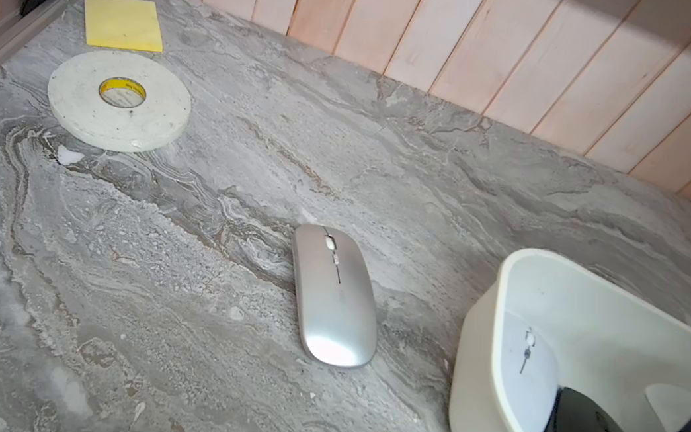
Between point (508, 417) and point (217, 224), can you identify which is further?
point (217, 224)

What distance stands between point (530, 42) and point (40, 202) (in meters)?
0.545

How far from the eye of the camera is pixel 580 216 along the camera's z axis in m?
0.531

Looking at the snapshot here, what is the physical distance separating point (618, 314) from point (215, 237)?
28.8 centimetres

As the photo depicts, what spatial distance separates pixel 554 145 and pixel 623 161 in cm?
11.5

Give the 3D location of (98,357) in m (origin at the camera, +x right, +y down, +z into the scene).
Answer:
(-0.145, 0.078, 0.235)

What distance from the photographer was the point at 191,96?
412mm

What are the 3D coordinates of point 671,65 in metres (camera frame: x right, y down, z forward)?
(0.345, -0.154, 0.592)

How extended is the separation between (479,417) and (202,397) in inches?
6.27

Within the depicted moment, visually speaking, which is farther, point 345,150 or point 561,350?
point 345,150

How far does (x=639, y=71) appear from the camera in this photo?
1.957 ft

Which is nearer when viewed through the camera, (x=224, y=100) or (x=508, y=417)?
(x=508, y=417)

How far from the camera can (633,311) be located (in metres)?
0.355

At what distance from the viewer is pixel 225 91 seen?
0.436 metres

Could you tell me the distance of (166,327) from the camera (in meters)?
0.264

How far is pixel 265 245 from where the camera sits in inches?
13.28

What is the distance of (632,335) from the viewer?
36.5 cm
